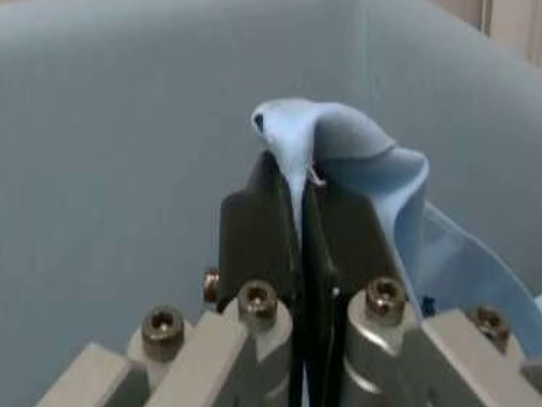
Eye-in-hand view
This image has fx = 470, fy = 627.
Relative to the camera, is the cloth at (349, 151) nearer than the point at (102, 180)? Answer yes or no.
Yes.
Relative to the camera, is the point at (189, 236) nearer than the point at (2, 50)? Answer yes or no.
No.
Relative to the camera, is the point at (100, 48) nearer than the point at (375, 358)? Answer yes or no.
No.
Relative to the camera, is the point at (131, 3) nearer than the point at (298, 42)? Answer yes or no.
Yes.
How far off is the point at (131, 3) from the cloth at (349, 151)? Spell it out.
Forty-eight centimetres.
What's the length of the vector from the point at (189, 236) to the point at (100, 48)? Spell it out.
Twenty-two centimetres.
